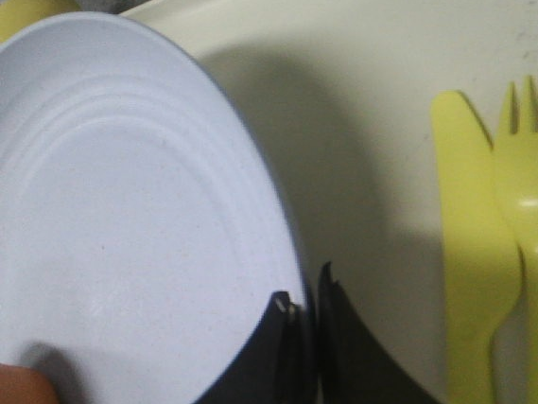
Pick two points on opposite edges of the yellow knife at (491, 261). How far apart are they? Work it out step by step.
Real size ≈ 2.1 cm
Edge pixels: (443, 264), (519, 260)
Size in pixels = √((519 − 443)² + (264 − 260)²) = 76 px
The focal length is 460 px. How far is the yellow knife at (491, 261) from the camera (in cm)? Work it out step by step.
Depth = focal length × real size ÷ size in pixels = 460 × 2.1 ÷ 76 = 12.7 cm
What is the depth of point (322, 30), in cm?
19.8
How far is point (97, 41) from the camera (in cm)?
16.4
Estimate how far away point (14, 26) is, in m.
0.25
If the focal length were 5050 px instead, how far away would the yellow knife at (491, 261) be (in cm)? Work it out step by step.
Depth = focal length × real size ÷ size in pixels = 5050 × 2.1 ÷ 76 = 139.5 cm
